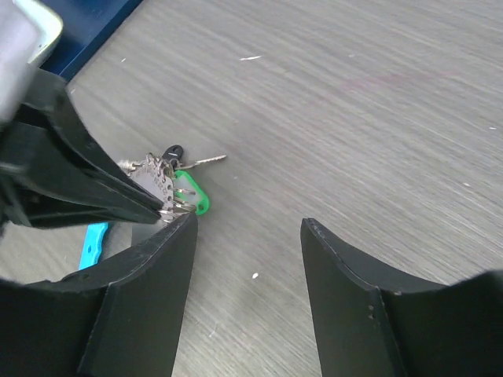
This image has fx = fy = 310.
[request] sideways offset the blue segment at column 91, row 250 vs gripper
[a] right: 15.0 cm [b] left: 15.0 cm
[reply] [b]
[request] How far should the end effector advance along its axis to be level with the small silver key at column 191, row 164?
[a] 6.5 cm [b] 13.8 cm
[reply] [b]
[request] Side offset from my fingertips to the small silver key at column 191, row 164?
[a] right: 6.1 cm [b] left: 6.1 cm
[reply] [b]
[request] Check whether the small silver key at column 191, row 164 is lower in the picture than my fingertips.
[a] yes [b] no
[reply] [b]
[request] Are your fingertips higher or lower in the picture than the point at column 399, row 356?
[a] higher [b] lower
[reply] [a]
